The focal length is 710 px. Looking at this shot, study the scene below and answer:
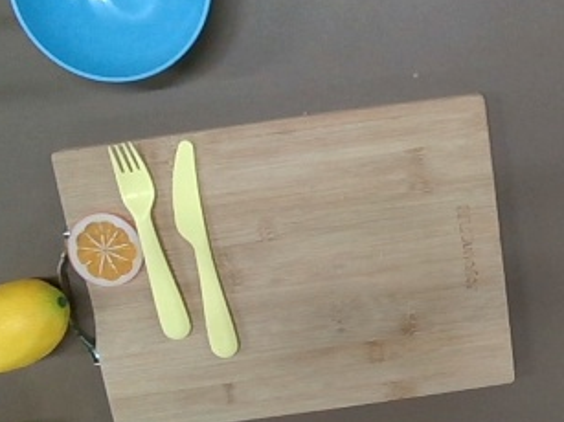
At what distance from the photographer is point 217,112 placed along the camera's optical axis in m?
0.560

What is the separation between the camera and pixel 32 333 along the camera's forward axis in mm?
564

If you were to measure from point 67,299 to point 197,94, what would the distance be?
190 mm

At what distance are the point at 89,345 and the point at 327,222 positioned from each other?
0.218 metres

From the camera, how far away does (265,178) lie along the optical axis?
0.553 metres

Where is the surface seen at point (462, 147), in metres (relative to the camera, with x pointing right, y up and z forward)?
(0.137, 0.048, 0.529)

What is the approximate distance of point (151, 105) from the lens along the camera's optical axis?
565 mm

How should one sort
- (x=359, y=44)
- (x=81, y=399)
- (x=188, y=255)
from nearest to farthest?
(x=359, y=44) → (x=188, y=255) → (x=81, y=399)

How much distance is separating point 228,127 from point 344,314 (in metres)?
0.172

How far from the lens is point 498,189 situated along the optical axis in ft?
1.785

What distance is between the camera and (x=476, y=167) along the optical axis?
0.530 meters

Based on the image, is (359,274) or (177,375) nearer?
(359,274)

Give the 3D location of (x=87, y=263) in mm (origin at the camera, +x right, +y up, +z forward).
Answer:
(-147, -40, 583)

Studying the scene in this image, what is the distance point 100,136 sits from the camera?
1.889 feet

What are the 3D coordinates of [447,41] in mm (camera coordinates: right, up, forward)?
(125, 129, 525)

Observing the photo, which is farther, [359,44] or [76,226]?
[76,226]

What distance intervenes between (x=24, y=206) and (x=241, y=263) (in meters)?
0.175

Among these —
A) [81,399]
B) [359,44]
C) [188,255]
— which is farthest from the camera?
[81,399]

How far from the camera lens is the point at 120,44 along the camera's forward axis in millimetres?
541

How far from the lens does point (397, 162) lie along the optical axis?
1.763ft

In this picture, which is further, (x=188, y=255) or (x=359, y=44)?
(x=188, y=255)

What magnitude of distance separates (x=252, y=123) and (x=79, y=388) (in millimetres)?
265
